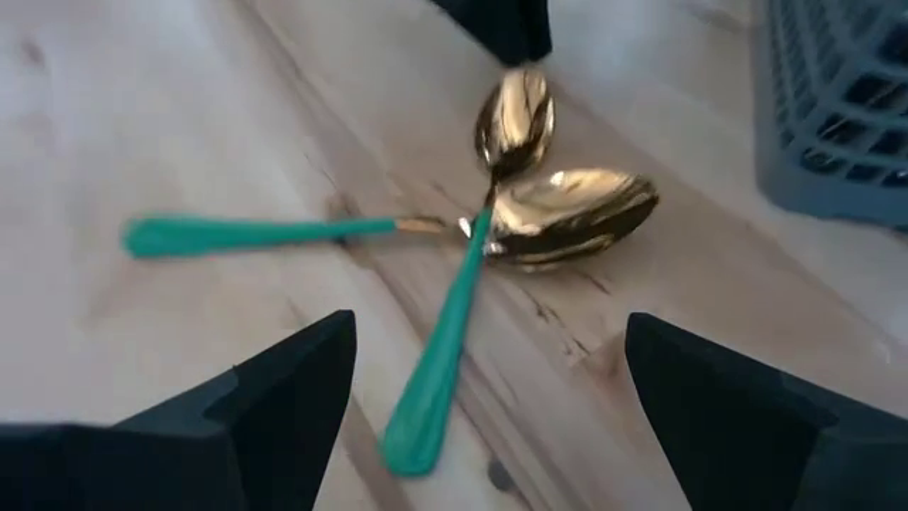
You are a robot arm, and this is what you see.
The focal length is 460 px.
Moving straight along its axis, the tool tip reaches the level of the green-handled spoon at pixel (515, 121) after 10.3 cm.
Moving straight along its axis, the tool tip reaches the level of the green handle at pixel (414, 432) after 1.3 cm.
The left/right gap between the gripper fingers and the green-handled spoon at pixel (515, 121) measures 1.6 cm to the right.
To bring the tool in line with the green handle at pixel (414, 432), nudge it left.
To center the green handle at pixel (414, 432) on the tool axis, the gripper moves 2.1 cm to the left and 4.2 cm down.
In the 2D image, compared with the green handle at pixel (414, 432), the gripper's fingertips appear higher.
